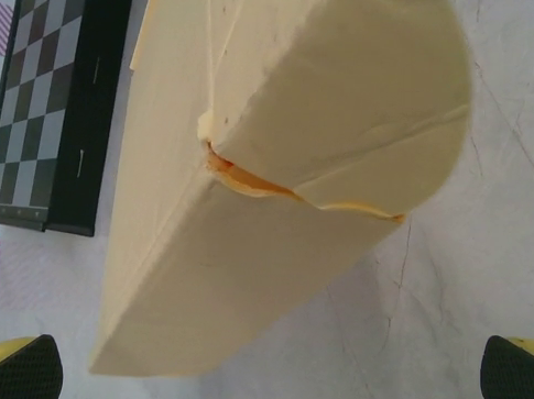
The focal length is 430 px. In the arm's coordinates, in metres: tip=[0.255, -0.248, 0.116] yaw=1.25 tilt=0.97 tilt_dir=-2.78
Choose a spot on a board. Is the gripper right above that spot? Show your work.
Board: pixel (48, 78)
Where the gripper would land: (447, 335)
Error right in the picture ~ -0.303 m
Error up in the picture ~ 0.206 m
Picture right, in the arm's axes = (cos(yaw), sin(yaw)) = (cos(1.25), sin(1.25)) = (0.315, 0.949)
Picture up, in the arm's axes = (-sin(yaw), cos(yaw)) = (-0.949, 0.315)
Move = error right * picture right + error up * picture up = -0.303 * (0.315, 0.949) + 0.206 * (-0.949, 0.315) = (-0.291, -0.223) m
Target = tip + move = (0.255, -0.248) + (-0.291, -0.223) = (-0.036, -0.471) m
Distance to move = sqrt((-0.291)**2 + (-0.223)**2) = 0.367 m
Lined up (within 0.02 m)? 0.367 >= 0.02, so no
